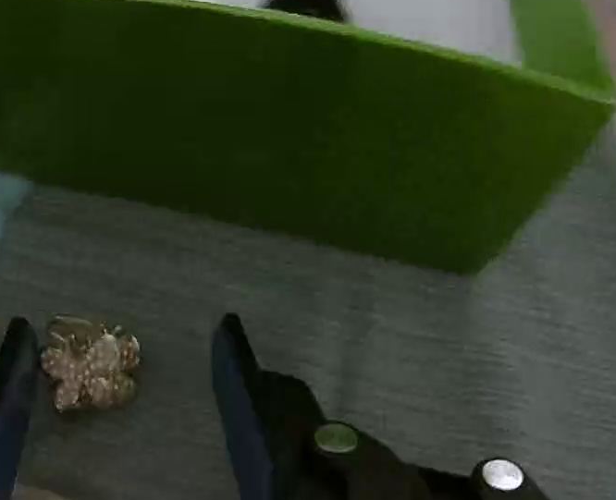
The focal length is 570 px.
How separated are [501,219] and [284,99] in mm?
62

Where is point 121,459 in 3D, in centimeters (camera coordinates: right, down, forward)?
(-4.0, 4.9, 12.0)

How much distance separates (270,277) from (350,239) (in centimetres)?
2.3

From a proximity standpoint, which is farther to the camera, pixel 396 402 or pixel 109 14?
pixel 396 402

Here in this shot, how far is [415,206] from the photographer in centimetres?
13.2

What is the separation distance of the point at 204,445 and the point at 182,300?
0.122ft

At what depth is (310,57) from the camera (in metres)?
0.10

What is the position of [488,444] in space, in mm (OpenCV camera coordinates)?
(50, 50, 138)

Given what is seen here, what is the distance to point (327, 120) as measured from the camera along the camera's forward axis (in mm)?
109

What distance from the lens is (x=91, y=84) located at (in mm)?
106

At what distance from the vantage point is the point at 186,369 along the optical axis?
0.13m

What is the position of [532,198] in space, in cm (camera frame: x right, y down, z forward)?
(5.2, -1.0, 12.3)

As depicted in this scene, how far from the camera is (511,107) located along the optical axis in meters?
0.10

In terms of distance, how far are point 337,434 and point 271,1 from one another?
0.13 metres

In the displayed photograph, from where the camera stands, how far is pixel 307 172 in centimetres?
12.6

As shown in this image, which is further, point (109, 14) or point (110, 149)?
point (110, 149)

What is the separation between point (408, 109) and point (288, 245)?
0.196 ft

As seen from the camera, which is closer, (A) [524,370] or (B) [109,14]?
(B) [109,14]

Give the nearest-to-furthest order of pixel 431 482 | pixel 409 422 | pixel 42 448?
pixel 431 482
pixel 42 448
pixel 409 422

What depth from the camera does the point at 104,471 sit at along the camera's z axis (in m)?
0.12

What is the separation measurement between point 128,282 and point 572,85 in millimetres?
112

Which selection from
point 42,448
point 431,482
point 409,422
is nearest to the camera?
point 431,482

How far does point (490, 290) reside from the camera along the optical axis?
0.517 feet
